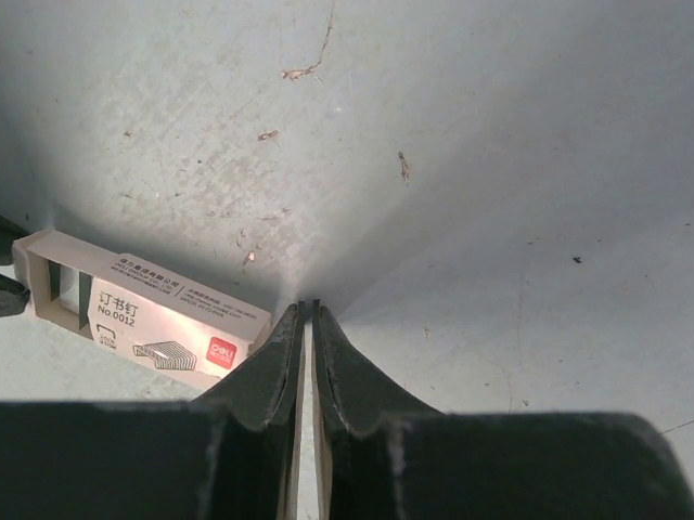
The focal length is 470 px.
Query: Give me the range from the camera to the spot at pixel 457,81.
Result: It's 0.113 metres away.
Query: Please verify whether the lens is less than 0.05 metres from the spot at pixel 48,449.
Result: Yes.
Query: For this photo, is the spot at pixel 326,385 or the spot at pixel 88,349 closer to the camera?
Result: That's the spot at pixel 326,385.
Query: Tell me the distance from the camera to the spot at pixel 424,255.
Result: Estimated at 0.136 metres.
